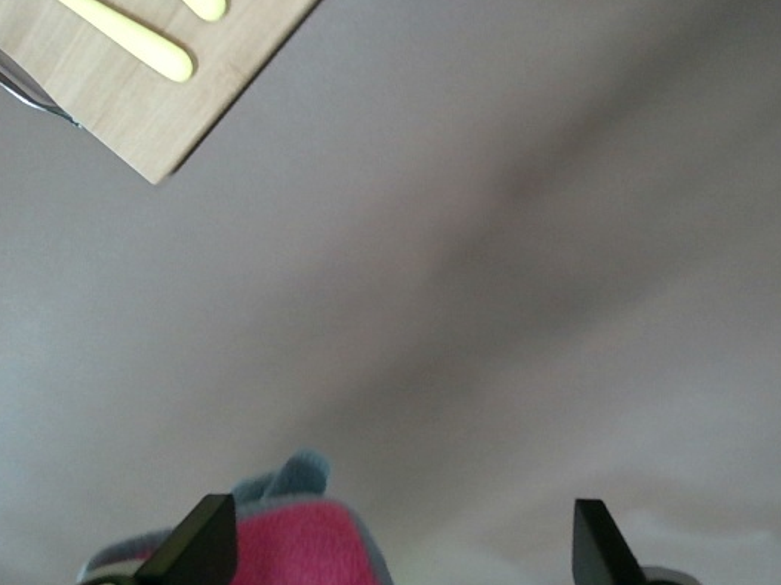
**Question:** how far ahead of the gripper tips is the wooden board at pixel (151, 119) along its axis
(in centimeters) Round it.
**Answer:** Roughly 25 centimetres

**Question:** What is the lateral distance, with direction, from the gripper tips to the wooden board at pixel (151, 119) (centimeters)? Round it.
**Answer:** 19 centimetres left

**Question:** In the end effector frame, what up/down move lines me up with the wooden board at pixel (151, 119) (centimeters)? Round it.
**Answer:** 16 centimetres up

